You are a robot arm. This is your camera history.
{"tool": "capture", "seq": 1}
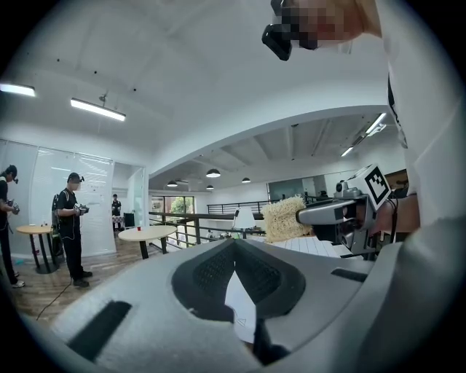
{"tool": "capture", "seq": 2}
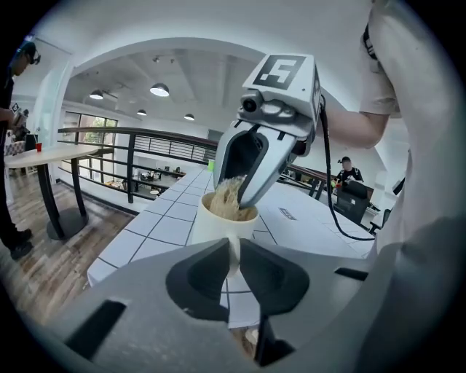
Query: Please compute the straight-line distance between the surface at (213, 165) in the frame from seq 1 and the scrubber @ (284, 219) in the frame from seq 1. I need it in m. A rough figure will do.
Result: Somewhere around 6.6 meters.
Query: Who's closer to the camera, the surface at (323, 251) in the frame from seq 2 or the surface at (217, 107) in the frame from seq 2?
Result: The surface at (323, 251) in the frame from seq 2 is in front.
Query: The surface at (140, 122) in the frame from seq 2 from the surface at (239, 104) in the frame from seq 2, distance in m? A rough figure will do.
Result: I'd say 5.9 meters.
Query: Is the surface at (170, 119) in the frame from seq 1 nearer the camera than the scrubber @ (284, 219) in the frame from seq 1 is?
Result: No
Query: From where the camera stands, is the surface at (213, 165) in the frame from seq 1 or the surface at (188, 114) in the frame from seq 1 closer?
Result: Going with the surface at (188, 114) in the frame from seq 1.
